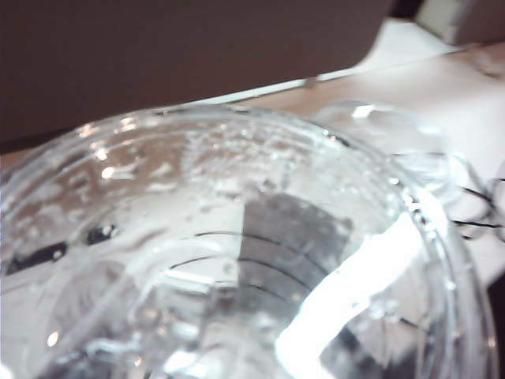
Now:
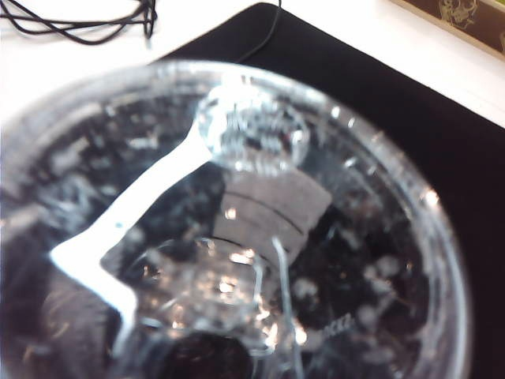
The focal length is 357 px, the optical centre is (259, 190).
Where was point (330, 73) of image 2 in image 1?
out of view
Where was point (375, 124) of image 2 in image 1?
out of view
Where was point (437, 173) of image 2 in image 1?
out of view
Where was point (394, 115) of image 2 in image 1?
out of view
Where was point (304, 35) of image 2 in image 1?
out of view
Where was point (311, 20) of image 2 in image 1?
out of view
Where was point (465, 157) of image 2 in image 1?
out of view
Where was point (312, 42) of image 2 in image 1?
out of view
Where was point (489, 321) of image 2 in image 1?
out of view
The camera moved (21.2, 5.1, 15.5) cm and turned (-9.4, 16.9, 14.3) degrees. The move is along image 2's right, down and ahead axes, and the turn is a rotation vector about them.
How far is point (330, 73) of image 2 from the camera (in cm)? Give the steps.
In image 1: out of view, so can't triangulate
Depth ≈ 29.6 cm
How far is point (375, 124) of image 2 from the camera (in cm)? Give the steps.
In image 1: out of view, so can't triangulate
Depth ≈ 26.8 cm
